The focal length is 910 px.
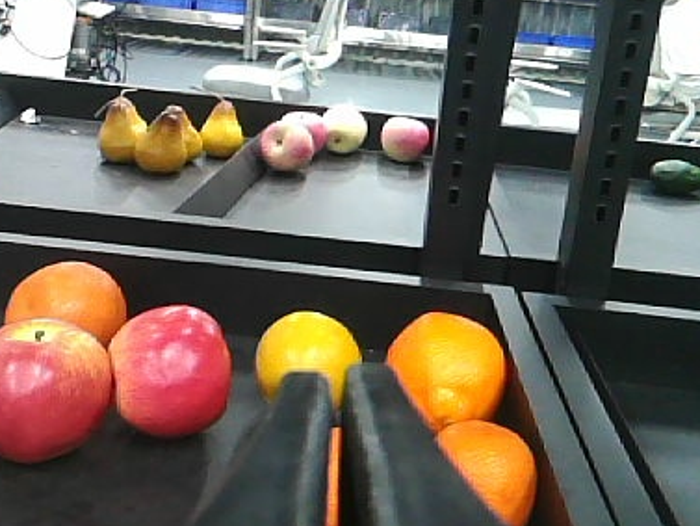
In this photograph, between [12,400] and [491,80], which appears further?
[491,80]

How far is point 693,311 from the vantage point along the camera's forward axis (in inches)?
33.30

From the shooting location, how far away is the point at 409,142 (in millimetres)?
1509

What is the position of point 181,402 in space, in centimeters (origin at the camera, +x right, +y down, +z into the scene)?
(-11.5, 9.5, 63.2)

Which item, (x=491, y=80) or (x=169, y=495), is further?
(x=491, y=80)

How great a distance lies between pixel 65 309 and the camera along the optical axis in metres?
0.71

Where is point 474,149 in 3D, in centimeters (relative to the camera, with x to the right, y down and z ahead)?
(11.3, -10.3, 82.7)

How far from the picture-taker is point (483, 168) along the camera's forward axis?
83.8 centimetres

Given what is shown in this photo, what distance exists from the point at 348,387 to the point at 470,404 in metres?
0.58

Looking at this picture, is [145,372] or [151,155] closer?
[145,372]

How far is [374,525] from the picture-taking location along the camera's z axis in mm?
82

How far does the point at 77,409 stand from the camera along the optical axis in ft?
2.00

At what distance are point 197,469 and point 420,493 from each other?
58.0 cm

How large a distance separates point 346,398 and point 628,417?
718 millimetres

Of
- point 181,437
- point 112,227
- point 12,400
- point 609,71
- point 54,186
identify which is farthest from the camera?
point 54,186

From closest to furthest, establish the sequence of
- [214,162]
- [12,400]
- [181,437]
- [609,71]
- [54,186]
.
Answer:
[12,400] < [181,437] < [609,71] < [54,186] < [214,162]

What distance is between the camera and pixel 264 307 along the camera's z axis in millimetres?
847

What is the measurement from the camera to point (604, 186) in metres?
0.82

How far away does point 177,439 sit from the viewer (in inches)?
26.57

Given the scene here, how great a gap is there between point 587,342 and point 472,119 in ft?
0.74

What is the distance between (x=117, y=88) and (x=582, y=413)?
3.885 ft

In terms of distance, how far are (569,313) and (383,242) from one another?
204mm

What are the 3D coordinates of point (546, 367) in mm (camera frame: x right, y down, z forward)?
(154, 81, 729)
